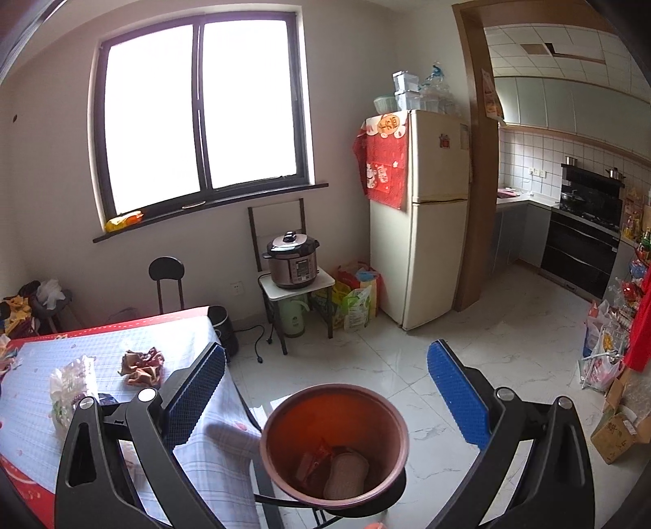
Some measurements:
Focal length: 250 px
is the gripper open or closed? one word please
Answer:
open
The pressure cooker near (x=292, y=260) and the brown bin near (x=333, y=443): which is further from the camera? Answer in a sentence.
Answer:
The pressure cooker is the farther one.
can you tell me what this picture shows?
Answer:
a home dining area with a cloth-covered table, a reddish-brown bin, a cooker on a chair and a fridge beside the doorway to a kitchen, seen from behind a gripper.
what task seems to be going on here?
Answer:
probably clearing trash from the table into a bin
